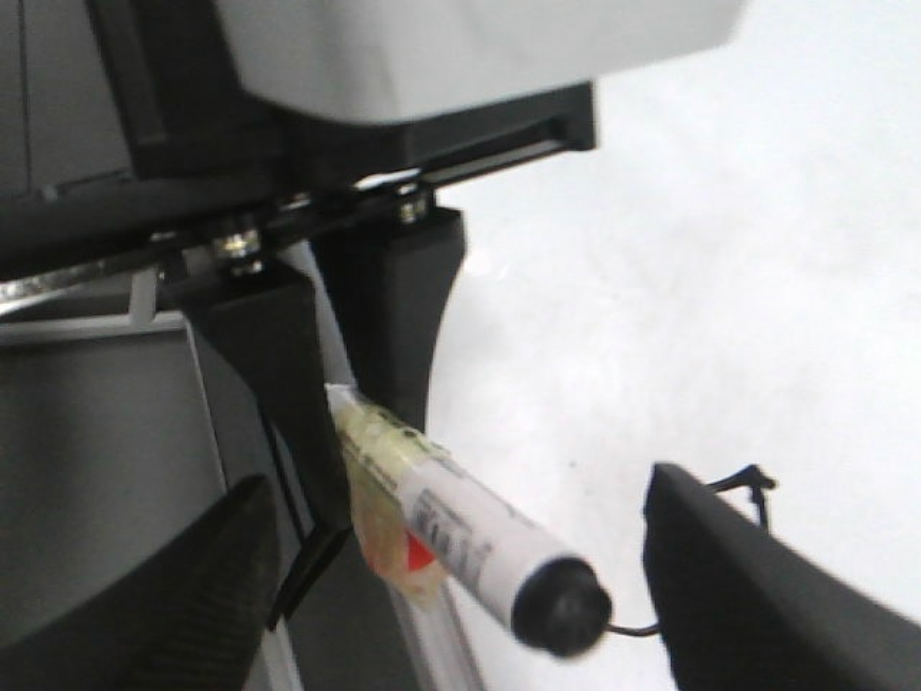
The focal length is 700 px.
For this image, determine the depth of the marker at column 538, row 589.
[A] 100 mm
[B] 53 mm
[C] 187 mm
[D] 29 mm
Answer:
[A] 100 mm
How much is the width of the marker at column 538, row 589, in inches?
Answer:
0.6 in
